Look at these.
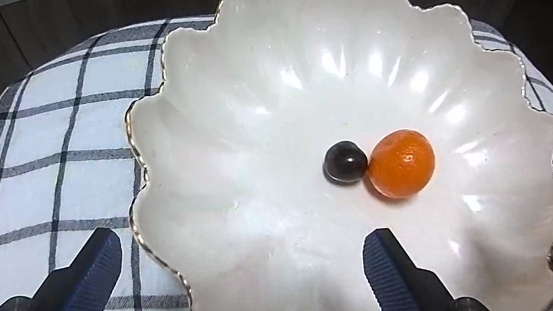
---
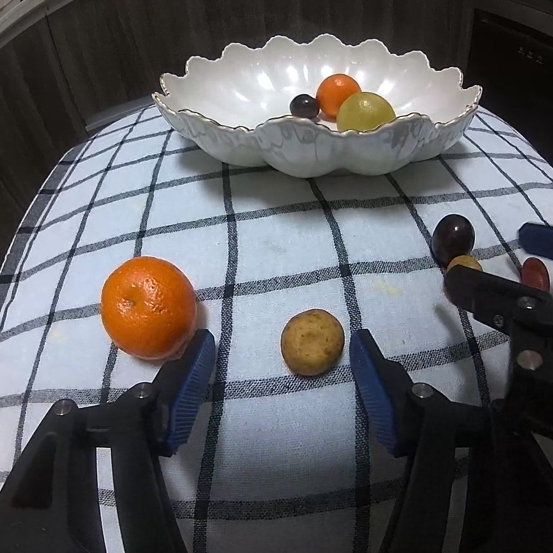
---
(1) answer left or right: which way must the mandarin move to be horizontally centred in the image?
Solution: right
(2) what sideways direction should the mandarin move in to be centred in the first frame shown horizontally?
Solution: left
